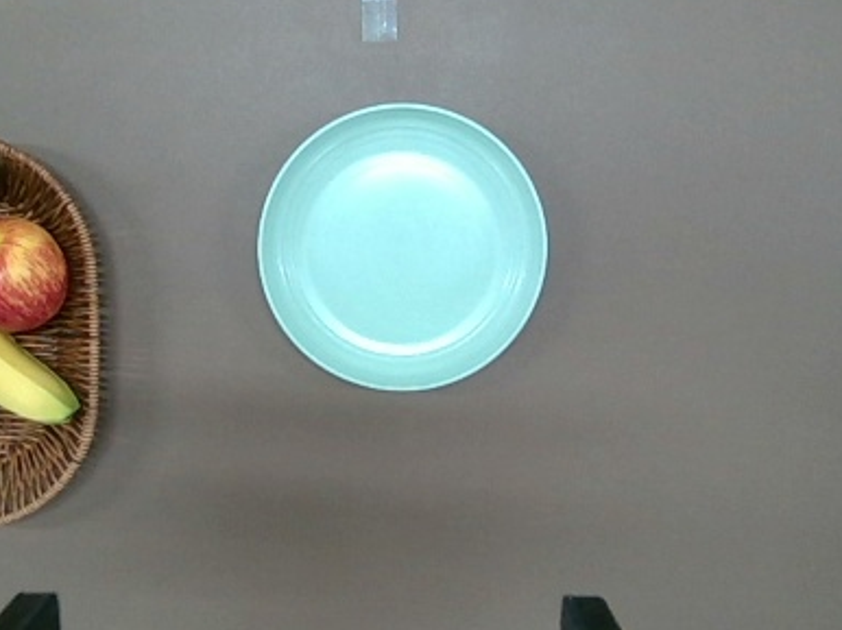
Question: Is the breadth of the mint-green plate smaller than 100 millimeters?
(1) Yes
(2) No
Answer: 2

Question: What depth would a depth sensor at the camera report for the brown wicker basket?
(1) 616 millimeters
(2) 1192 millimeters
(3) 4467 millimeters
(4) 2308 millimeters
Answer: 1

